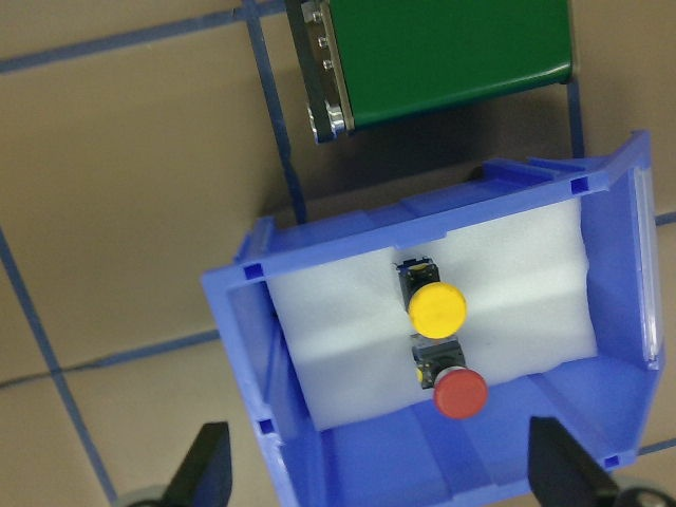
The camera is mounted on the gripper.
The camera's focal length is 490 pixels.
Q: i need the depth for the surface at (305, 343)
I need it in millimetres. A rough figure will do. Just the number.
A: 400
Q: In this picture, how far from the camera is the surface at (418, 432) in millimetres? A rough figure will do. Just the number.
A: 397
Q: Can you tell me which is farther away, the surface at (243, 110) or the surface at (322, 256)?
A: surface at (243, 110)
Q: the surface at (510, 177) or the surface at (145, 468) nearer to camera
A: surface at (510, 177)
Q: Depth to the surface at (638, 261), please. I need it in millimetres. A rough figure will do. Just the number.
A: 356
